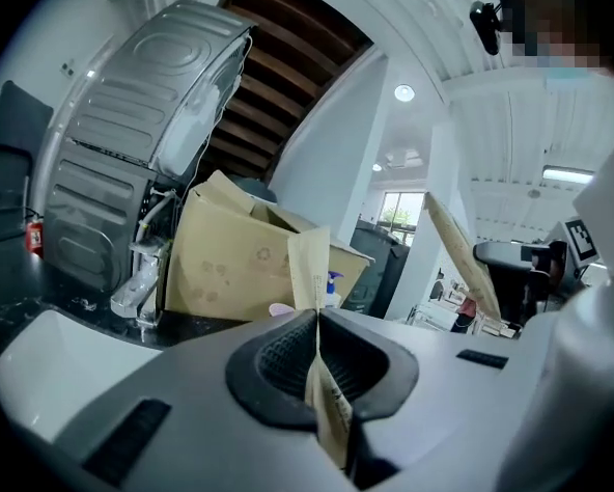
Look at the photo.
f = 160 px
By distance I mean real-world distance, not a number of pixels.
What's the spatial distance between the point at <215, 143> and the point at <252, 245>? Approximately 76.4 in.
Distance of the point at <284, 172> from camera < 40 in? no
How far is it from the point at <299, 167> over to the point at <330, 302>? Approximately 53.1 in.
